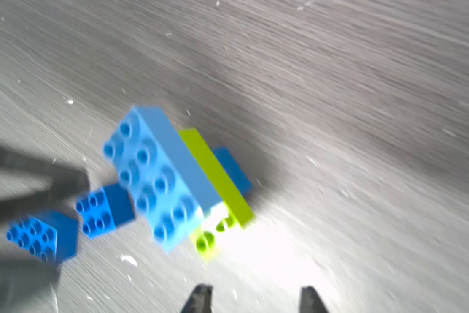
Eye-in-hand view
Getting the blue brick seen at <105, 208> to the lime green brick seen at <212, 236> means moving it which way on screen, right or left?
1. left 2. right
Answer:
2
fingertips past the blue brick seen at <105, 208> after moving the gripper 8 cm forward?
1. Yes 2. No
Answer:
2
